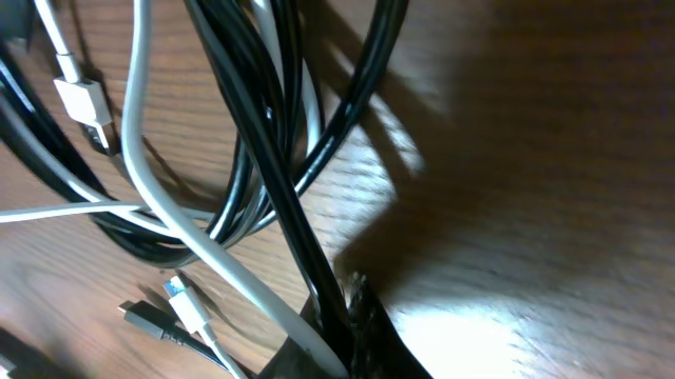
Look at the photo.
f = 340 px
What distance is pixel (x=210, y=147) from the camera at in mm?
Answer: 97
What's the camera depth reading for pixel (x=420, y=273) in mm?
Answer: 83
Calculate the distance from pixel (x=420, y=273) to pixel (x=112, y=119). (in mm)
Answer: 108
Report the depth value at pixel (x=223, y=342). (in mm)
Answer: 154
